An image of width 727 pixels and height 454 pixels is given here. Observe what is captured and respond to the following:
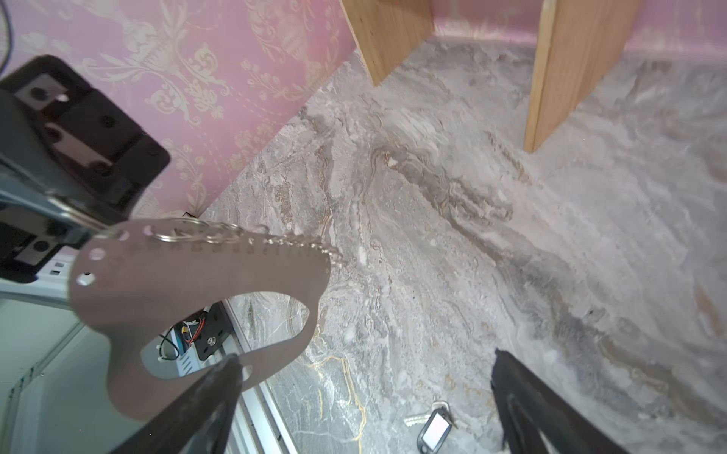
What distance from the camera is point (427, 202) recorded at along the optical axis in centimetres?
41.3

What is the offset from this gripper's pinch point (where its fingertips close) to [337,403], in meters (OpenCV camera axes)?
(-0.036, 0.170, 0.235)

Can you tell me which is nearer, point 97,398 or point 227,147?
point 97,398

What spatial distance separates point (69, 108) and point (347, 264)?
334mm

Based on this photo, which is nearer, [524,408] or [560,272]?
[524,408]

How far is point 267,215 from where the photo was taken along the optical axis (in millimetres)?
558

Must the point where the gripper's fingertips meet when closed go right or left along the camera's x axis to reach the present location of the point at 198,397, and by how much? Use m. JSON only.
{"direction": "left", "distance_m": 0.049}

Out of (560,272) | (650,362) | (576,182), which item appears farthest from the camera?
(576,182)

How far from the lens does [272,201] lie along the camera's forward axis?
57.2 cm

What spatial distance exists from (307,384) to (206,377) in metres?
0.321

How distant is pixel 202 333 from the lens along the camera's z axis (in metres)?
0.462

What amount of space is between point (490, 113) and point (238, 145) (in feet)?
2.088

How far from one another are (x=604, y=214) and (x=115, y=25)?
856 millimetres

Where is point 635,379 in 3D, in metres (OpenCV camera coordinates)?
(0.250, 0.138, 0.237)

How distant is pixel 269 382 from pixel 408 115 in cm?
50.7

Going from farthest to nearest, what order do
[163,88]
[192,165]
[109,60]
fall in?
[192,165]
[163,88]
[109,60]

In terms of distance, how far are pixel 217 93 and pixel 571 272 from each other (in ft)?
2.556

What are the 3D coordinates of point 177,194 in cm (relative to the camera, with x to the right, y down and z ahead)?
(-49.8, -6.6, 67.5)

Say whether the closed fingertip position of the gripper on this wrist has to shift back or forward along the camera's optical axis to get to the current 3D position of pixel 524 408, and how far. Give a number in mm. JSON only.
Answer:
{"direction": "back", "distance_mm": 23}

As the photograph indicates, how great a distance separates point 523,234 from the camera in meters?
0.333

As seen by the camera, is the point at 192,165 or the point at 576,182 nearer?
the point at 576,182

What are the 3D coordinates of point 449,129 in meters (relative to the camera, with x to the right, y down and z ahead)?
(0.153, -0.155, 0.464)

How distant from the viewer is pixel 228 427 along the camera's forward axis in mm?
90

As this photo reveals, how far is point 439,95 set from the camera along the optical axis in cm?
51.5

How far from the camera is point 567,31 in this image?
26.3 centimetres

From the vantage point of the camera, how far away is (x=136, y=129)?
16.3 cm

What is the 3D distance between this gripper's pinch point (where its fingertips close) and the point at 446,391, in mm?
252
